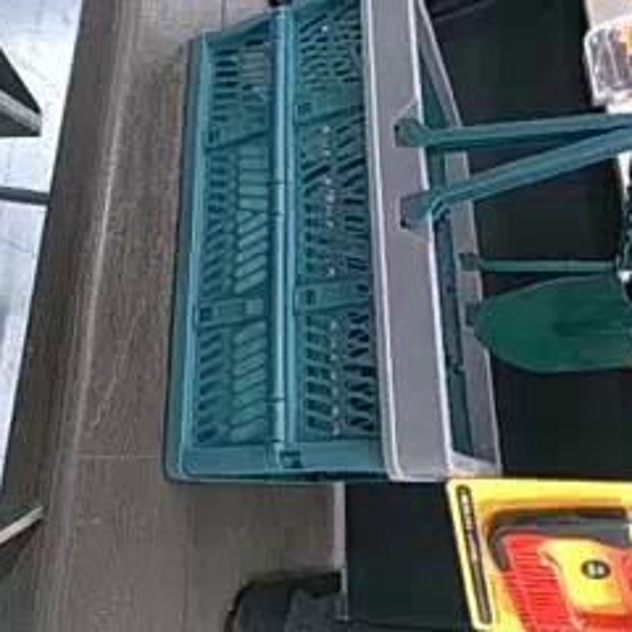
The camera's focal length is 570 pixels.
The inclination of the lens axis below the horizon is 23°.
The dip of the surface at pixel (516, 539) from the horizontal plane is 89°.
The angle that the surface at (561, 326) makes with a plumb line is 9°.
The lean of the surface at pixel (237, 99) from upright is 3°.
